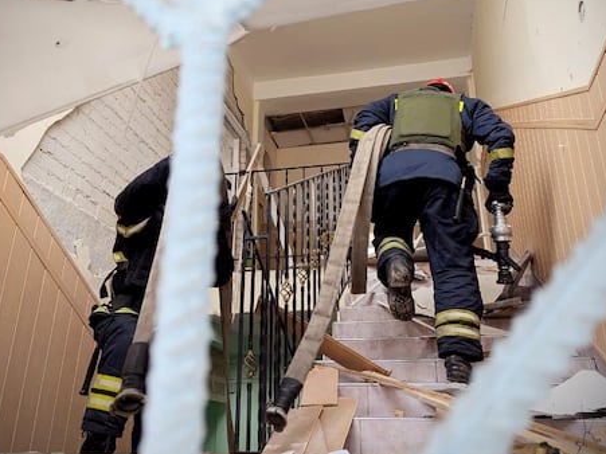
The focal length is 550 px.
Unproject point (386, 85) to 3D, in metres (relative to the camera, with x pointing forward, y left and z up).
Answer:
(8.02, -1.22, 2.08)

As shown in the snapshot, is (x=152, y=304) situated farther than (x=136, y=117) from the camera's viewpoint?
No

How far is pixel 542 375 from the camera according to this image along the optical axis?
46 cm

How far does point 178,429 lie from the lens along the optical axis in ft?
1.43

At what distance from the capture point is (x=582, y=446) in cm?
153

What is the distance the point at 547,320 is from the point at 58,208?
12.0 feet

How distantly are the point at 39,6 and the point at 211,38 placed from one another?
1126mm

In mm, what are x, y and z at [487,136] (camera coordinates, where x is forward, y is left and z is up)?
(2805, -933, 462)

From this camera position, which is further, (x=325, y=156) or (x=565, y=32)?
(x=325, y=156)

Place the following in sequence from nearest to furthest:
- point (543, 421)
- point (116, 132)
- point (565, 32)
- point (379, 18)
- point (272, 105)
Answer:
1. point (543, 421)
2. point (565, 32)
3. point (116, 132)
4. point (379, 18)
5. point (272, 105)

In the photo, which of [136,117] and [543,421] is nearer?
[543,421]

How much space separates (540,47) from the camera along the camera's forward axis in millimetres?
3618

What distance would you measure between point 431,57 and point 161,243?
740cm

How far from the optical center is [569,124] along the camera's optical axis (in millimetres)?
2933

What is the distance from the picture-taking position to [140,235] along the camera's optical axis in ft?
7.18

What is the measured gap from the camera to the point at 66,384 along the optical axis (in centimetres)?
337

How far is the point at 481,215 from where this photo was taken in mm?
6673

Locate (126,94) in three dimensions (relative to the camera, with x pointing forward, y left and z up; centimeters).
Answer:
(487, 160, 120)

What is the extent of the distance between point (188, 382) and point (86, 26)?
1.39 meters

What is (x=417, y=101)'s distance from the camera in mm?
2803

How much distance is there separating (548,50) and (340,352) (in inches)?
92.5

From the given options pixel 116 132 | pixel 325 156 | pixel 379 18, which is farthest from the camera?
pixel 325 156

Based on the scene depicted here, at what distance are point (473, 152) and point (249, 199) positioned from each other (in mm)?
2979
